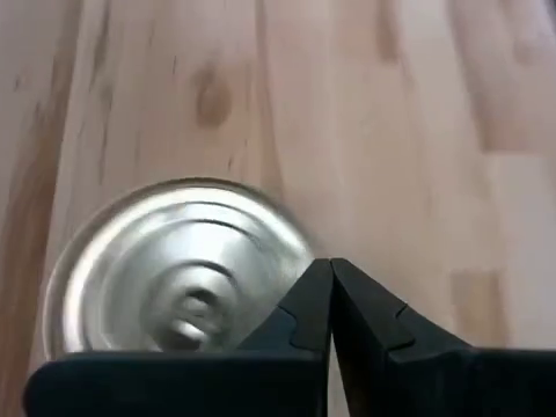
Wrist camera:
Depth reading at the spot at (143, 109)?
Roughly 0.18 metres.
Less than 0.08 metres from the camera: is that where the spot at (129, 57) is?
No.
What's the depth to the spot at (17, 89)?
Roughly 0.18 metres.
